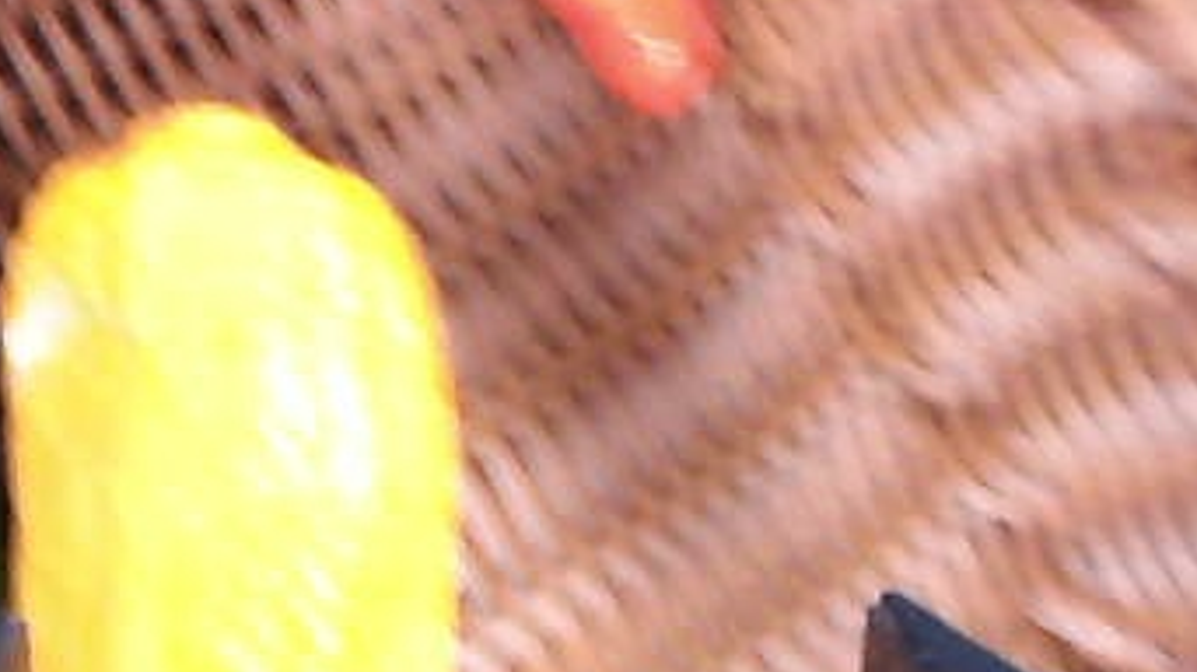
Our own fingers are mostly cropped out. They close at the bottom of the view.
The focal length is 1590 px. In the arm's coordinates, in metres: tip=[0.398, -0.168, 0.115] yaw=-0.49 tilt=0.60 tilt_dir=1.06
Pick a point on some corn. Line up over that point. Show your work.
Corn: at (236, 575)
Spot straight below the gripper: (457, 650)
Offset right in the image ≈ -0.023 m
Offset up in the image ≈ 0.008 m
Image right, in the arm's axes = (cos(yaw), sin(yaw)) = (cos(-0.49), sin(-0.49)) = (0.882, -0.471)
Image up, in the arm's axes = (-sin(yaw), cos(yaw)) = (0.471, 0.882)
Move = offset right · image right + offset up · image up = -0.023 · (0.882, -0.471) + 0.008 · (0.471, 0.882) = (-0.017, 0.018) m
New position = tip + move = (0.398, -0.168) + (-0.017, 0.018) = (0.381, -0.150) m
Length of the move = √((-0.017)² + 0.018²) = 0.025 m
Already lined up (within 0.02 m)? 0.025 ≥ 0.02, so no
